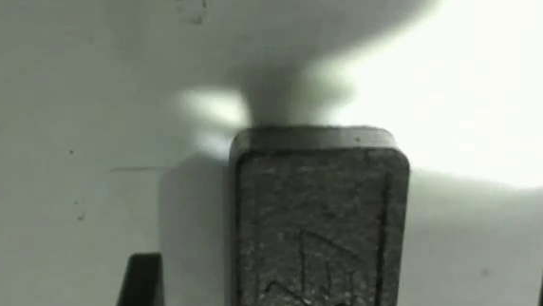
**distance from camera to the spot at (4,128), in centimetres?**
22.2 centimeters

**Could you tell me how far apart the dark grey block eraser at (322,242) and the spot at (4,128) really are, in centimetres?**
10.9 centimeters

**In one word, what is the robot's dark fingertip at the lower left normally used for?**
Grasping

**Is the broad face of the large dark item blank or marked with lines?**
It is marked with lines.

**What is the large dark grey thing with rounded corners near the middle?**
A block resembling an eraser

